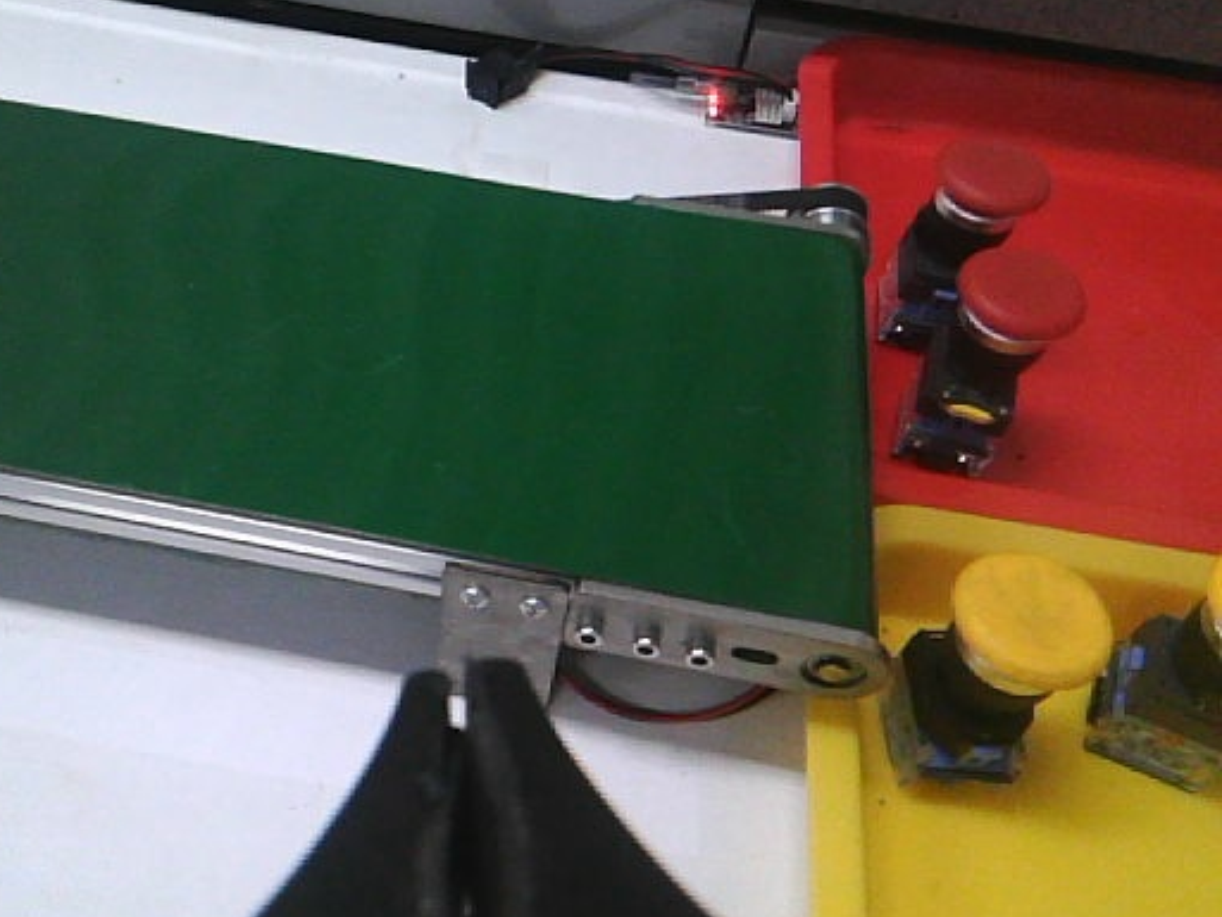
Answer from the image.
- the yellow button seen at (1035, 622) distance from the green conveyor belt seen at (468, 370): 16.3 cm
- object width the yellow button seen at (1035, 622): 3.7 cm
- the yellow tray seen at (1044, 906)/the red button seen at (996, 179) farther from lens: the red button
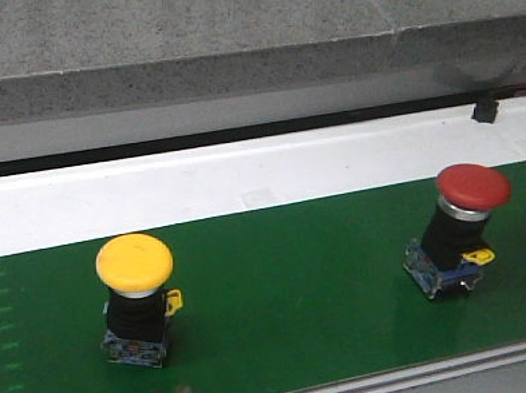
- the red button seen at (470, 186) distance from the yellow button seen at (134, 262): 18.7 cm
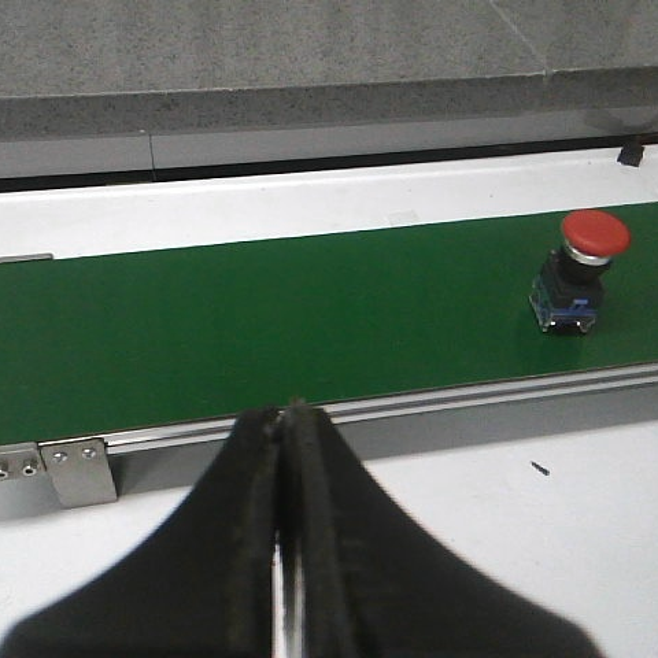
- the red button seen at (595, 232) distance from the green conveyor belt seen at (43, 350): 34.0 cm
